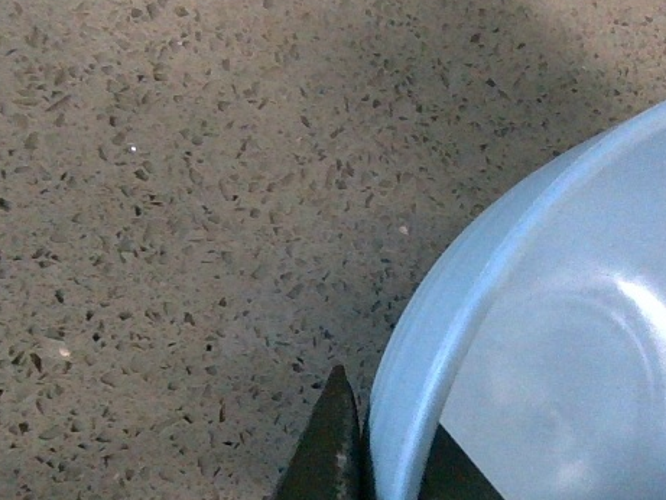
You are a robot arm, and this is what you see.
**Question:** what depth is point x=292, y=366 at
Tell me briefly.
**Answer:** The depth is 12.1cm.

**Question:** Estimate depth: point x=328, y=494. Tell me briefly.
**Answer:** 6.7cm or so.

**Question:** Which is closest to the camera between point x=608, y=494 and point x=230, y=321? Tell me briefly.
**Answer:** The nearer one is point x=230, y=321.

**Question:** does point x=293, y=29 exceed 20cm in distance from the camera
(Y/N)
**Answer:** N

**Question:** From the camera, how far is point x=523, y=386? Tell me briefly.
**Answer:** About 13.2cm.

